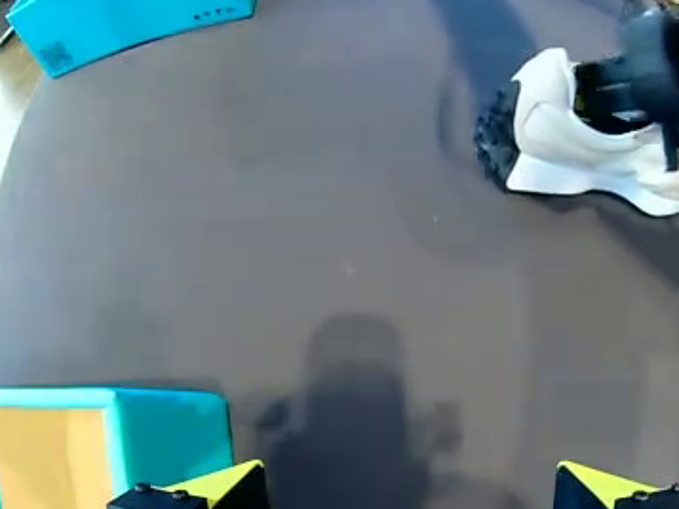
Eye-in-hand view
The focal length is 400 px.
The spot at (231,88) appears at a camera distance of 37.2 cm.
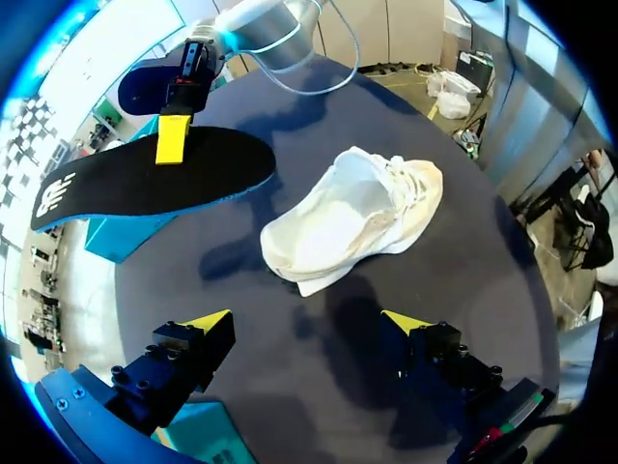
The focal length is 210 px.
The spot at (218,244) appears at a camera distance of 35.5 cm.
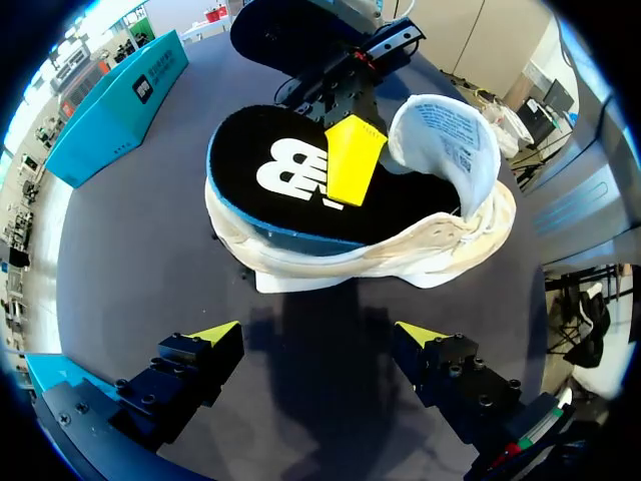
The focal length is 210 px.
The spot at (185,116) appears at a camera distance of 26.1 cm.
